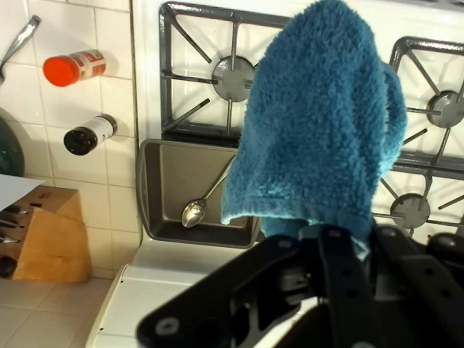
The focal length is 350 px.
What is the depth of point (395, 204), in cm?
76.5
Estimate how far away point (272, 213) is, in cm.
13.6
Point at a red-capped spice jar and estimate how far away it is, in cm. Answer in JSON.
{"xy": [73, 67], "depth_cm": 53.4}
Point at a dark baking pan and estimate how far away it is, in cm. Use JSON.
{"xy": [170, 193], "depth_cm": 72.3}
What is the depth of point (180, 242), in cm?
71.7
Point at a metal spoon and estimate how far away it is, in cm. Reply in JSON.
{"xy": [195, 210], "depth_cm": 72.4}
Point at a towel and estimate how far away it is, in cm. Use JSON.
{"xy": [317, 120], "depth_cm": 13.7}
